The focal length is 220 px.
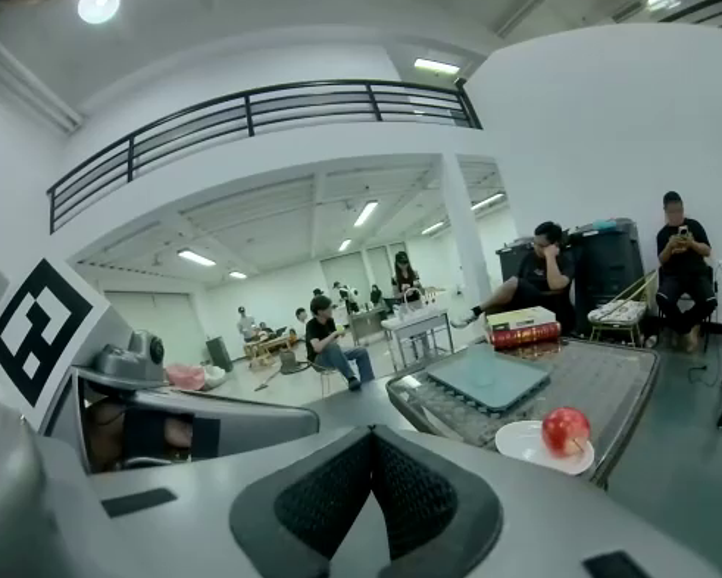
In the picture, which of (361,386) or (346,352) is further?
(346,352)

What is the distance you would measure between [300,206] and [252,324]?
11.247ft

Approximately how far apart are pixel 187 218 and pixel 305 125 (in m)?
1.950

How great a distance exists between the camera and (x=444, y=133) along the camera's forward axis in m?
2.541

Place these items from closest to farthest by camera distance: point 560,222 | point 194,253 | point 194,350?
point 560,222 → point 194,253 → point 194,350

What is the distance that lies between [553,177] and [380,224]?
3757 mm

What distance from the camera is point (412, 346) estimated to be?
98.66 inches

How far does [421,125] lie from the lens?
2456mm

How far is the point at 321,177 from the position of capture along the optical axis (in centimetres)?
270.6

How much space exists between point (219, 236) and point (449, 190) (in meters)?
3.686

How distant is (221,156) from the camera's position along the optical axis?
6.398 feet

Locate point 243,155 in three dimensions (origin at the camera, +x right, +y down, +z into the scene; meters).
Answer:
(-1.187, -1.383, 2.003)

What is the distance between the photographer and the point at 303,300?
5816 millimetres

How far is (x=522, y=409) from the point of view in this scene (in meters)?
0.384

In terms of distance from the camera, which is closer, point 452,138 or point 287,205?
point 452,138

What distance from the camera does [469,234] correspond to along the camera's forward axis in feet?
8.408

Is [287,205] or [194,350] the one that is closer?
[287,205]

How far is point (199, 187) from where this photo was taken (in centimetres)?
191.0

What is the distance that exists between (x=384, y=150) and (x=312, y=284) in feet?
13.548

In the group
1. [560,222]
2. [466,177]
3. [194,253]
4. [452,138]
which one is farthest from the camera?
[466,177]

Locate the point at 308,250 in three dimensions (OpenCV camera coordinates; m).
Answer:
(-1.330, -0.975, 5.573)

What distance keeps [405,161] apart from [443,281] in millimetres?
4078

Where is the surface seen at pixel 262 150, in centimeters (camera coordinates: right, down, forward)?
(-100.0, -143.0, 204.7)
